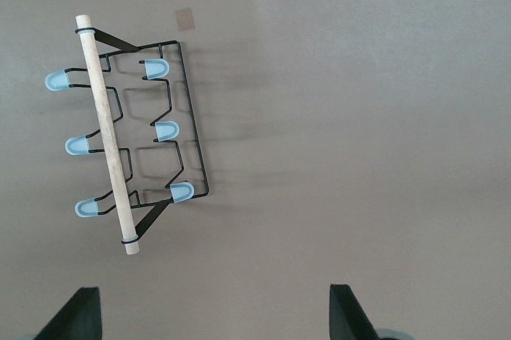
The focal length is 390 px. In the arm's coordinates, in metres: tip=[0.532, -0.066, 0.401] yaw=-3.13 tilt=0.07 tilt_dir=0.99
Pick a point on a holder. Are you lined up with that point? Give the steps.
Holder: at (108, 138)
Where the gripper would land: (245, 148)
Error right in the picture ≈ -0.136 m
Error up in the picture ≈ 0.038 m
Picture right, in the arm's axes = (cos(yaw), sin(yaw)) = (cos(-3.13), sin(-3.13)) = (-1.000, -0.012)
Picture up, in the arm's axes = (-sin(yaw), cos(yaw)) = (0.012, -1.000)
Move = error right * picture right + error up * picture up = -0.136 * (-1.000, -0.012) + 0.038 * (0.012, -1.000) = (0.136, -0.036) m
Target = tip + move = (0.532, -0.066) + (0.136, -0.036) = (0.668, -0.102) m
Length of the move = sqrt(0.136^2 + (-0.036)^2) = 0.141 m
Lined up (within 0.02 m)? 0.141 >= 0.02, so no
